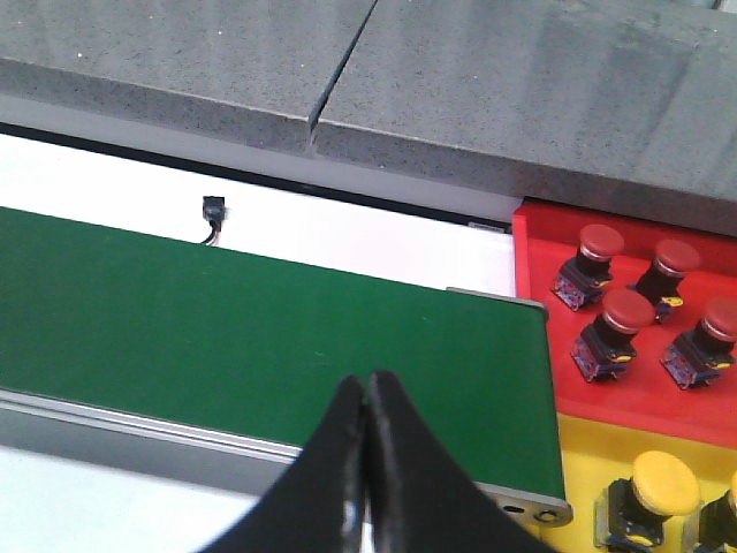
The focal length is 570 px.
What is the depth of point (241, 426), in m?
0.332
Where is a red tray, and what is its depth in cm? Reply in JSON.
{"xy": [643, 400], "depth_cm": 46.1}
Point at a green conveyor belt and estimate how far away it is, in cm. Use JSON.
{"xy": [198, 334], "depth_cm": 37.7}
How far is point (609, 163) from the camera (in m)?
0.545
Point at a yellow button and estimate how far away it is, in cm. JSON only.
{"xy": [666, 486], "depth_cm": 32.3}
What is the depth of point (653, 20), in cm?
88.3
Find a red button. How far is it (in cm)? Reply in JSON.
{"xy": [676, 254], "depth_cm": 48.3}
